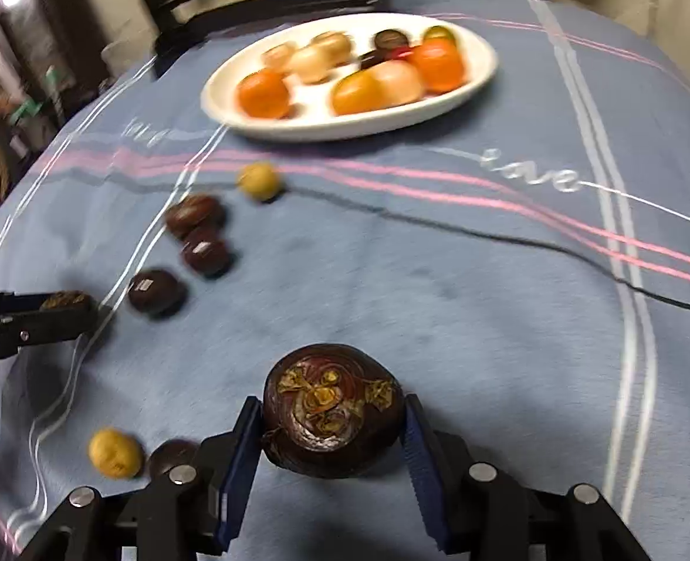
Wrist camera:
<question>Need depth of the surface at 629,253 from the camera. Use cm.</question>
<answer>~15.9 cm</answer>
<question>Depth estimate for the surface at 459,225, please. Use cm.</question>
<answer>~19.0 cm</answer>
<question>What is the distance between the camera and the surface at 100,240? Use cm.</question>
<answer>~24.7 cm</answer>
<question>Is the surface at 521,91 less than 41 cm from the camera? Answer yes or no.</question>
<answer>Yes</answer>
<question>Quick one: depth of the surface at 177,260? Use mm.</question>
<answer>~219 mm</answer>
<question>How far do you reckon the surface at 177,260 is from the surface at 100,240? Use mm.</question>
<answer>~97 mm</answer>
